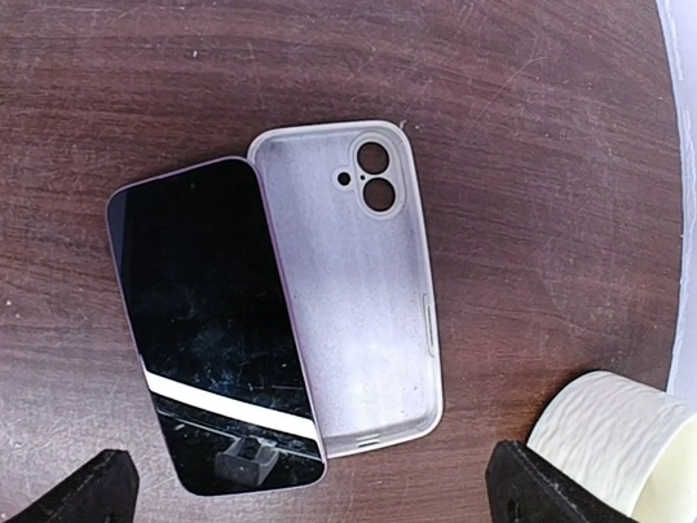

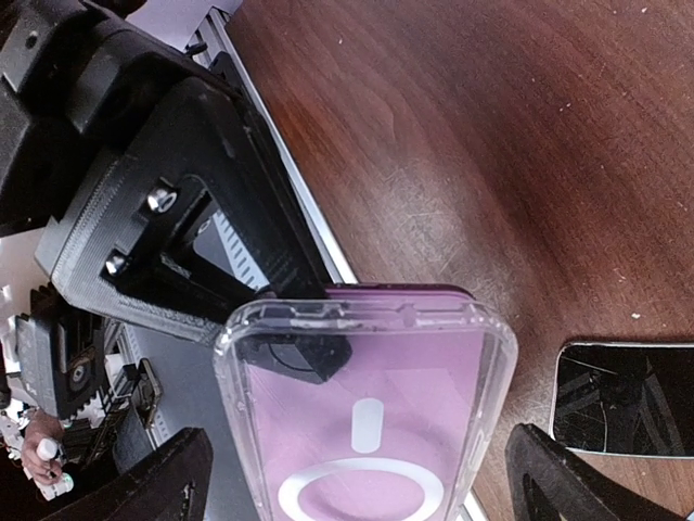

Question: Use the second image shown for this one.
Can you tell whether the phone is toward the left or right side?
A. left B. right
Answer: B.

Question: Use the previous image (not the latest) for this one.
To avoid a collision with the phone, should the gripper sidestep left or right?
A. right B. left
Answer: A.

